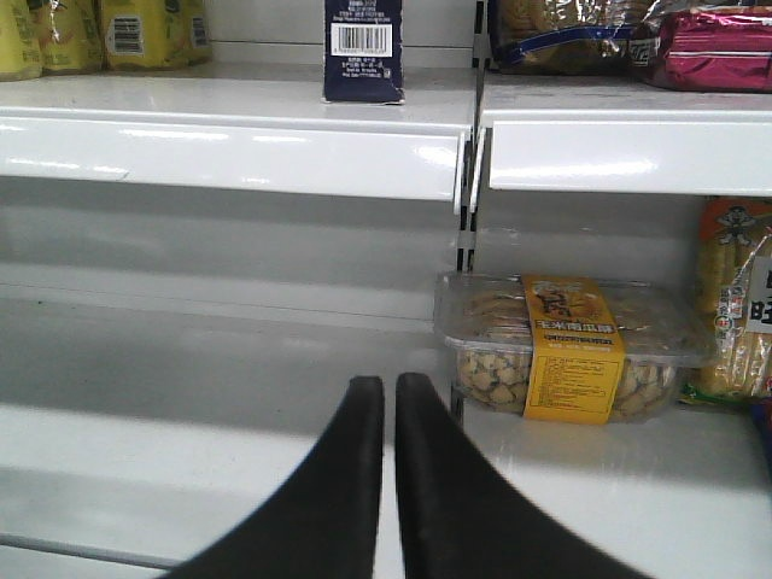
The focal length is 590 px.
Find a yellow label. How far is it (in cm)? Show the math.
Pixel: (577, 364)
Edge pixels: (533, 350), (624, 348)
Span in the image = √((624 - 533)² + (350 - 348)²) = 91 px
Real span ≈ 7.3 cm
Distance = focal length × real span / span in the image = 590 × 7.3 / 91 = 47.3 cm
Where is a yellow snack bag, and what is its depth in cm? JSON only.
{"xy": [142, 30], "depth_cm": 48.6}
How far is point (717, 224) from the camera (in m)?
0.561
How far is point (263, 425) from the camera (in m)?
0.547
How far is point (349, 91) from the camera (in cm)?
32.2
